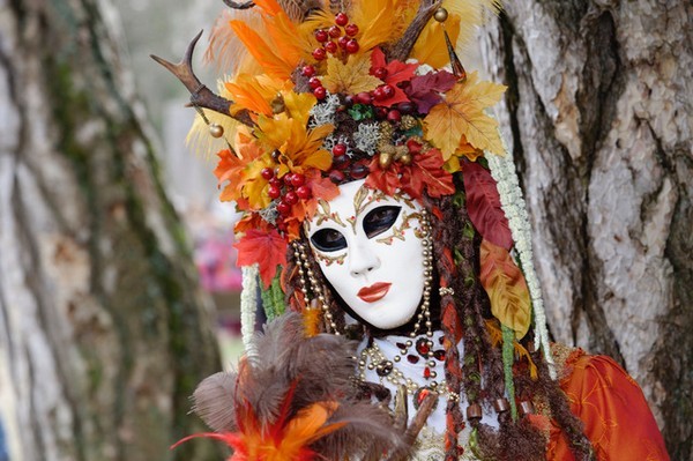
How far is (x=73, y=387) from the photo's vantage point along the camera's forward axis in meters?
8.39

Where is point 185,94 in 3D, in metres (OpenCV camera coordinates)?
(-3.71, -3.14, 43.19)

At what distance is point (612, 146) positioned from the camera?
16.7 feet

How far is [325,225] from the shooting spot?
14.1 feet

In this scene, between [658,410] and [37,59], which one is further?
[37,59]

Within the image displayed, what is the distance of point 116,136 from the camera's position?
848 centimetres

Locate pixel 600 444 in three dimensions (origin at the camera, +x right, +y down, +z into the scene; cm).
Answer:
(57, 48, 425)

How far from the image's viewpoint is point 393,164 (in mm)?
4227

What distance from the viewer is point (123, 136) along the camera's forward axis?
8523mm

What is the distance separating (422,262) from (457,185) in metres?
0.27

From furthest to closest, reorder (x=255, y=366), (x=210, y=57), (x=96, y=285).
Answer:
(x=96, y=285), (x=210, y=57), (x=255, y=366)

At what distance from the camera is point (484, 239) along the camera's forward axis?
171 inches

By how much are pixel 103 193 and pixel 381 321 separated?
428 cm

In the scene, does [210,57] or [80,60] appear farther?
[80,60]

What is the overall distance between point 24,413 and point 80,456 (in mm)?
441

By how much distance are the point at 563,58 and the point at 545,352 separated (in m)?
1.05

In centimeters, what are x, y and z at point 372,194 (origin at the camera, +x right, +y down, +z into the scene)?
(6, -8, 424)

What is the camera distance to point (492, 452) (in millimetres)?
4125

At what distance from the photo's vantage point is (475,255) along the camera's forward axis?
4.41 meters

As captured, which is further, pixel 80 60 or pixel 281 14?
pixel 80 60

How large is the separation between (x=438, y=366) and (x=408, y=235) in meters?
0.35

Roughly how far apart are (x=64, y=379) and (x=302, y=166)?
173 inches

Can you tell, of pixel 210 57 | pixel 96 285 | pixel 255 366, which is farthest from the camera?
pixel 96 285
